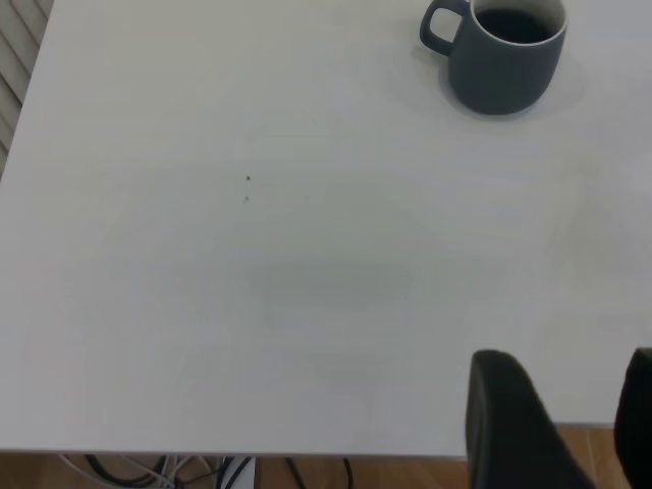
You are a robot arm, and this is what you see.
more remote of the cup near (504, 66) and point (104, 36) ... Point (104, 36).
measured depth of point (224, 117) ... 23.0 inches.
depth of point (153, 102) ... 23.3 inches.
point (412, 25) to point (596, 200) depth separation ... 3.8 inches.
